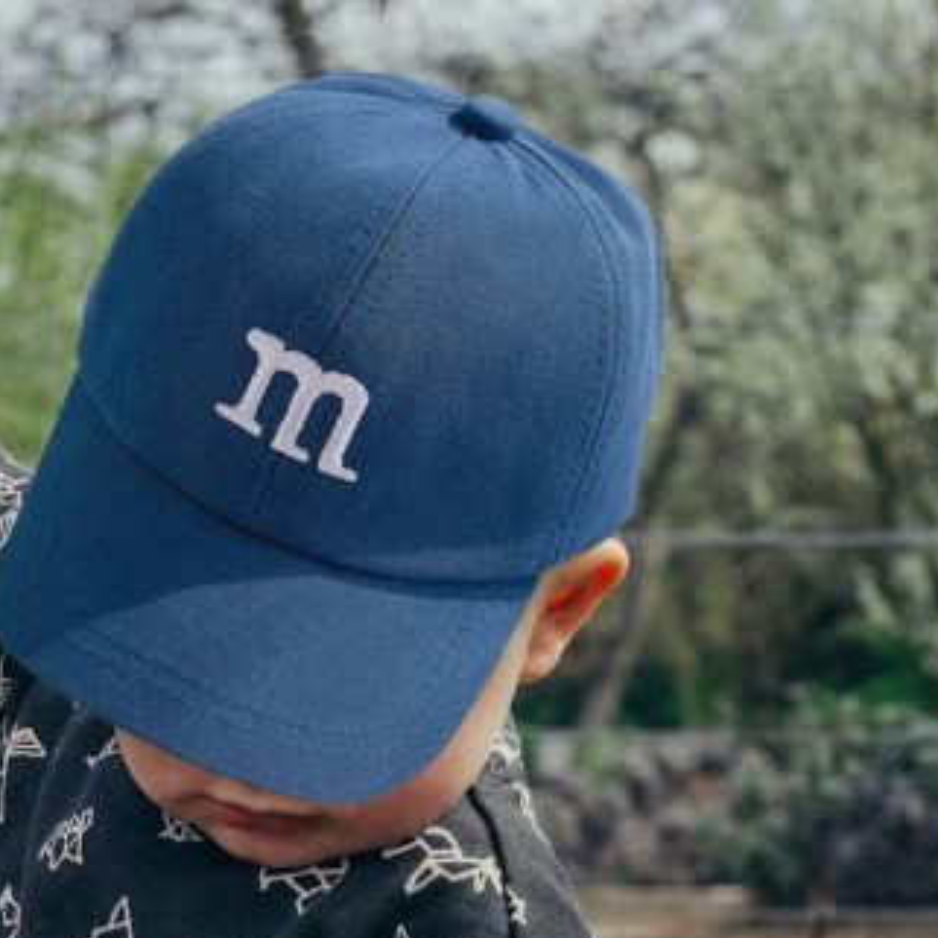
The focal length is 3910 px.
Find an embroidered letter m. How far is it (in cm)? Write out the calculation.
Location: (299, 404)
Edge pixels: (249, 343), (357, 477)
Span in pixels = sqrt((357 - 249)**2 + (477 - 343)**2) = 172 px
Actual span ~ 4.9 cm
Distance = focal length * actual span / span in pixels = 3910 * 4.9 / 172 = 111.4 cm
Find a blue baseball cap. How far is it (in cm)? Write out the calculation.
Location: (334, 431)
Edge pixels: (147, 740), (521, 127)
Span in pixels = sqrt((521 - 147)**2 + (740 - 127)**2) = 718 px
Actual span ~ 20.5 cm
Distance = focal length * actual span / span in pixels = 3910 * 20.5 / 718 = 111.6 cm
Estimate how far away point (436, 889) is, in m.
1.154
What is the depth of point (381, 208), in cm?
112.3
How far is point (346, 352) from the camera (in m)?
1.108
